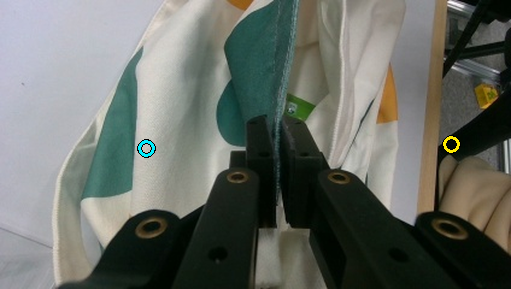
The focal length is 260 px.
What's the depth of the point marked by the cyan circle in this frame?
15.8 centimetres.
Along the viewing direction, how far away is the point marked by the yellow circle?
Its depth is about 46.8 centimetres.
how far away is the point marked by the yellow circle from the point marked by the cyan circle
52.2 centimetres or so.
